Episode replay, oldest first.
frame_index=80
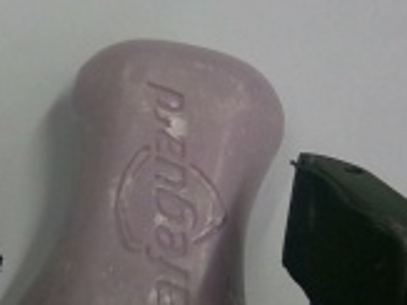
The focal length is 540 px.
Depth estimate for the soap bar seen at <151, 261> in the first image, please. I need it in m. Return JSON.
{"value_m": 0.101}

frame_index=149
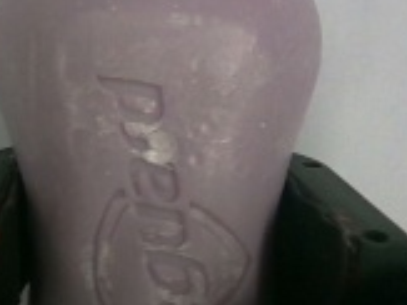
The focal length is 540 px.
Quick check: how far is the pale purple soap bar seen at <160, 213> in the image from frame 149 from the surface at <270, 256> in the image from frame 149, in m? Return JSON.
{"value_m": 0.021}

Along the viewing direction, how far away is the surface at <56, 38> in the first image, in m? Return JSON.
{"value_m": 0.157}

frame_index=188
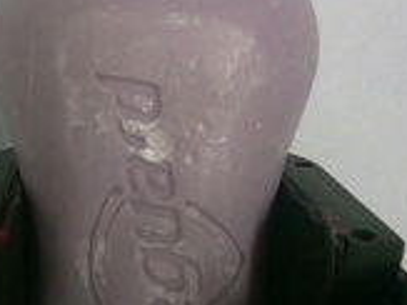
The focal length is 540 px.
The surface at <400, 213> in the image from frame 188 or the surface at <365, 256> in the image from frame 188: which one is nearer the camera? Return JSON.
{"value": "surface at <365, 256> in the image from frame 188"}

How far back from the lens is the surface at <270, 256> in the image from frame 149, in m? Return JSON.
{"value_m": 0.084}

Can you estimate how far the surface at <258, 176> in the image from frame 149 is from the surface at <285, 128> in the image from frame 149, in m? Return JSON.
{"value_m": 0.008}

